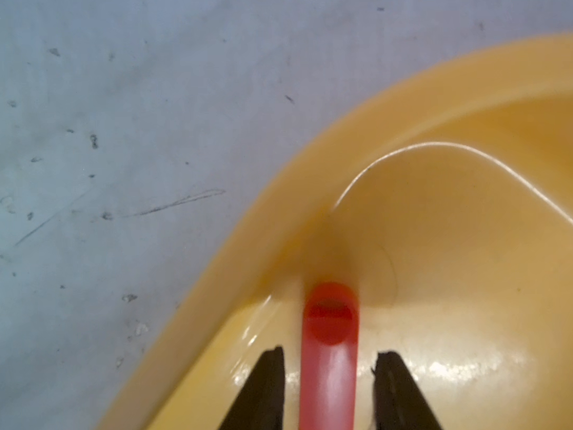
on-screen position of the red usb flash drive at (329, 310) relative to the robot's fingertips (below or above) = above
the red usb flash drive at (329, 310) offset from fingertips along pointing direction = 11 mm
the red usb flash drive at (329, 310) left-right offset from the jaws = 2 mm to the left
